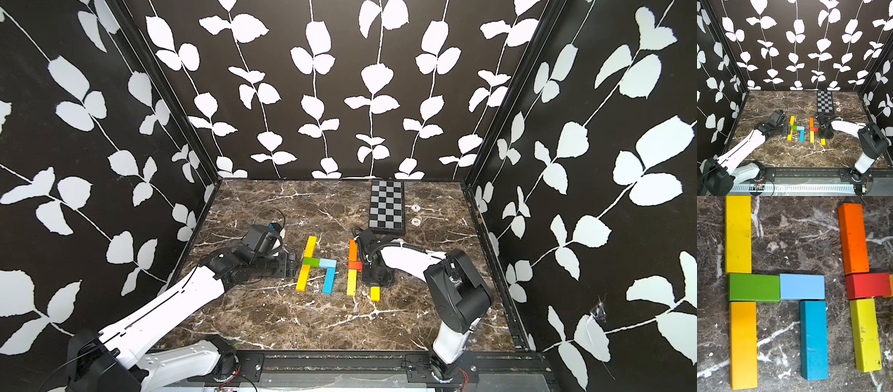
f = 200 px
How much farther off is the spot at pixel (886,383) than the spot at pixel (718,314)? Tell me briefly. 9.4 centimetres more distance.
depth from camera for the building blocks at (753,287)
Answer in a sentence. It's about 22.2 centimetres away.
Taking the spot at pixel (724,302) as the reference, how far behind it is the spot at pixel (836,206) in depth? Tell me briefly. 8.8 centimetres behind.
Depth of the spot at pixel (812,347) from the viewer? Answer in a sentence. I'd estimate 24.8 centimetres.
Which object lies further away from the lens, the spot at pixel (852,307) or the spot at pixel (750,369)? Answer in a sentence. My answer is the spot at pixel (852,307).
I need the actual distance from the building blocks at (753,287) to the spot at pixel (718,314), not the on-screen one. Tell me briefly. Around 5.0 centimetres, point to point.
